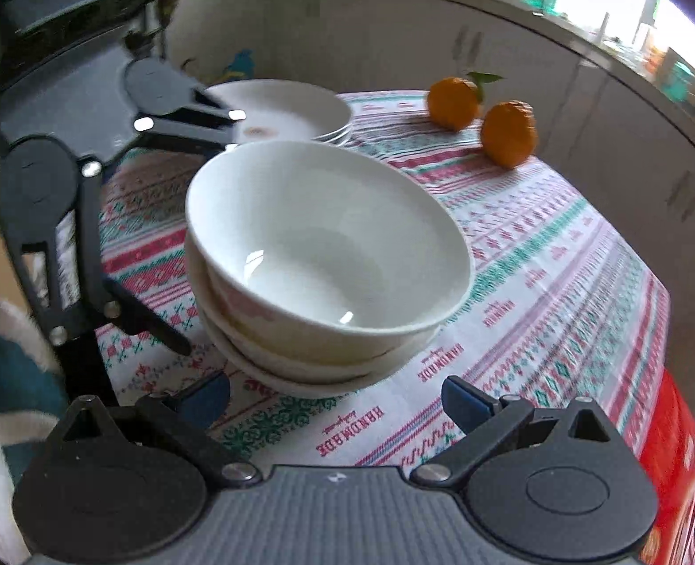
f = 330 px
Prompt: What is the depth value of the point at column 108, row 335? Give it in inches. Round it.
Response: From the viewpoint of this photo, the point at column 108, row 335 is 6 in away.

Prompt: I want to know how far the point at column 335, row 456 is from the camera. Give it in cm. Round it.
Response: From the viewpoint of this photo, the point at column 335, row 456 is 15 cm away.

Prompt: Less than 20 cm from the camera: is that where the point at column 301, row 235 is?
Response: Yes.

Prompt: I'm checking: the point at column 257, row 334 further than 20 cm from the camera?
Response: No.

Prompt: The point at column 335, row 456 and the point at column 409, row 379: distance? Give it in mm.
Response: Going straight from the point at column 335, row 456 to the point at column 409, row 379 covers 63 mm.

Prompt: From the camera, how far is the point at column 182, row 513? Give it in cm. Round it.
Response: The point at column 182, row 513 sits 4 cm from the camera.

